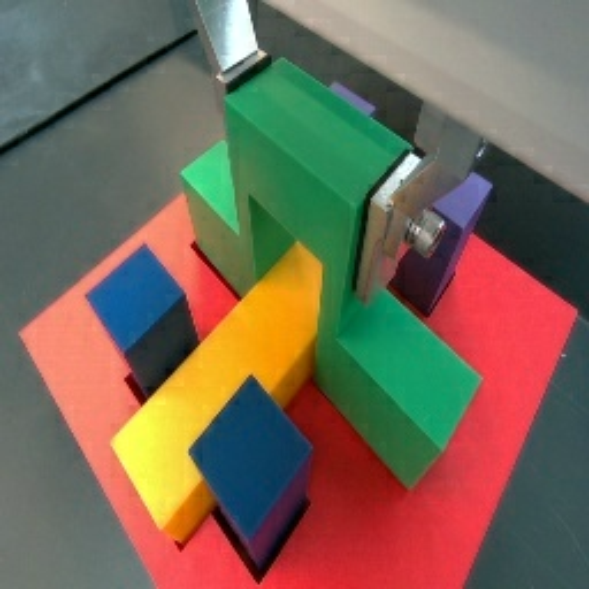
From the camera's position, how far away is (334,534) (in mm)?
157

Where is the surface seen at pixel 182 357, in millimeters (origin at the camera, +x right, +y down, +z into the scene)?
(-50, 23, 170)

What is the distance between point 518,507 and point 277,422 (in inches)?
7.07

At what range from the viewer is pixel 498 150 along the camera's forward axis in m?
0.272

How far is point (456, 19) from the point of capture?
65 mm

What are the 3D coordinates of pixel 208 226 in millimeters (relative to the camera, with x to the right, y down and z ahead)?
(-44, -28, 199)

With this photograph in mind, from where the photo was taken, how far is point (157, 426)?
0.151 m

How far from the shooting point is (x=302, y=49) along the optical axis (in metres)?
0.431

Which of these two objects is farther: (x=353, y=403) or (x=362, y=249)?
(x=353, y=403)

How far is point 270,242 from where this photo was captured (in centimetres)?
17.7

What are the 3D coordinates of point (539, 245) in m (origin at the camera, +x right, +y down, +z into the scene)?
(0.195, -0.029, 0.275)

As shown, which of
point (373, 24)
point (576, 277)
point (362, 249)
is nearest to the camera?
point (373, 24)

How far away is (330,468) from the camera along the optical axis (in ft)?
0.557

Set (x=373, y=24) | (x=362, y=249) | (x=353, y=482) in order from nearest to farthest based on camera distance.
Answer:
(x=373, y=24)
(x=362, y=249)
(x=353, y=482)

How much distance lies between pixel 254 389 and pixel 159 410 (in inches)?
2.04

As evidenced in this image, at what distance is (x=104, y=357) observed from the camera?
0.642 ft

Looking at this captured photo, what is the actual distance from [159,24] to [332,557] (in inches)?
18.11

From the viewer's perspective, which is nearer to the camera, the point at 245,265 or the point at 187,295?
the point at 245,265

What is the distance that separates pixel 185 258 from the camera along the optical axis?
22.6cm

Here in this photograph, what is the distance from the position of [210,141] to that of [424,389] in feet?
0.967

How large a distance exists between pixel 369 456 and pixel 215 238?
0.118 metres

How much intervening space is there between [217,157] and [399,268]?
0.112 meters

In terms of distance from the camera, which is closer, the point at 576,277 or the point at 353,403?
the point at 353,403
